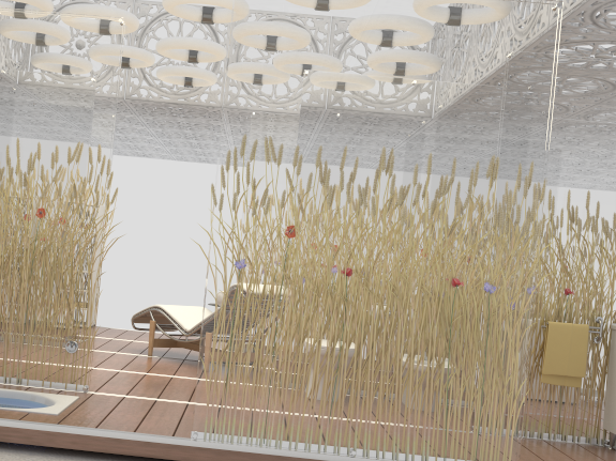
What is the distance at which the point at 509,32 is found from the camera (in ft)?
17.6

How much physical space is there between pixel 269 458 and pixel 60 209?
237 cm

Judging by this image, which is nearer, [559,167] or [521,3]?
[521,3]

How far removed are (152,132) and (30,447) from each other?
31.5ft

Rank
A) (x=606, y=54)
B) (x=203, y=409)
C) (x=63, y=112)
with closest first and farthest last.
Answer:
(x=203, y=409)
(x=63, y=112)
(x=606, y=54)

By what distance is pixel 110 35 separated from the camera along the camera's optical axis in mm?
6485

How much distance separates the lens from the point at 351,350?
17.3 ft

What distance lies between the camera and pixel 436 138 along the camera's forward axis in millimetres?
5322

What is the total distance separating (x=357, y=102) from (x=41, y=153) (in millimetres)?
2400

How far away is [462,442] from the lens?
5287mm

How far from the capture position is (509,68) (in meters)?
5.35

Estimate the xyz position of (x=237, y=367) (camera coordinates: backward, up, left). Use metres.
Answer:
(-5.23, -0.76, 0.39)

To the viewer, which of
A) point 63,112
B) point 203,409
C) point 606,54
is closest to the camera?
point 203,409

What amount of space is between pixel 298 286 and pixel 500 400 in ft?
4.15

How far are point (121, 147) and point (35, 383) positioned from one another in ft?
36.6

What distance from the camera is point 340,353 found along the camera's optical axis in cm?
526

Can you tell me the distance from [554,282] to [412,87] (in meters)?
2.03

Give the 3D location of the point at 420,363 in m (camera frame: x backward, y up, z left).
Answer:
(-5.29, -0.73, -0.61)

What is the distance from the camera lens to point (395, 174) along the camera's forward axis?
5.31 metres

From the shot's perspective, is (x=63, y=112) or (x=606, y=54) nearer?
(x=63, y=112)

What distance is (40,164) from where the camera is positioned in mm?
6435

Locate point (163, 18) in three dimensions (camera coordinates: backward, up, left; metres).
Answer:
(-11.57, 2.60, 1.77)

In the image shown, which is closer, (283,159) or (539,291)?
(283,159)
